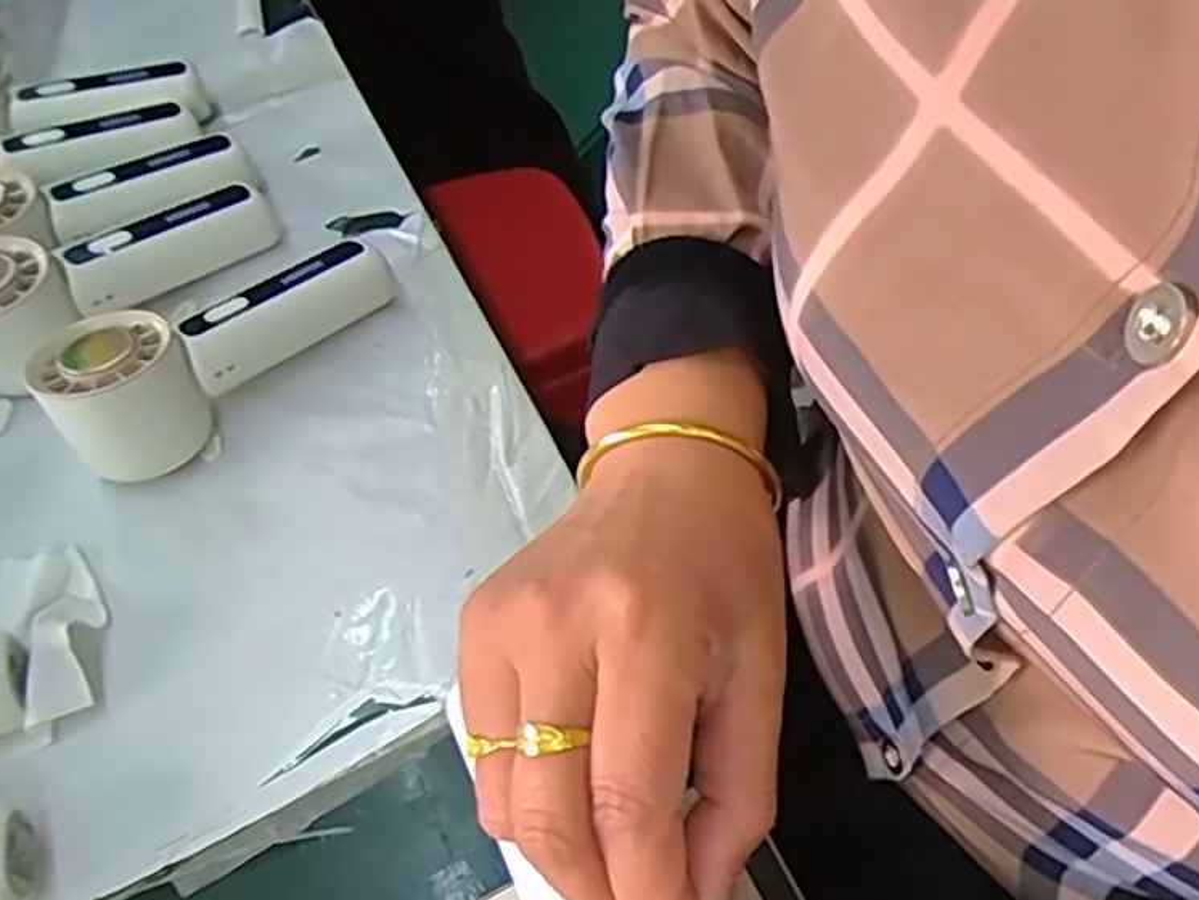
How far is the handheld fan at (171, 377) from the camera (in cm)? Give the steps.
Endpoints: (78, 458), (365, 243)
Real span ≈ 16.1 cm
Span in pixels = √((365 − 78)² + (458 − 243)²) = 359 px
Focal length ≈ 930 px
Distance = focal length × real span ÷ span in pixels = 930 × 16.1 ÷ 359 = 41.7 cm
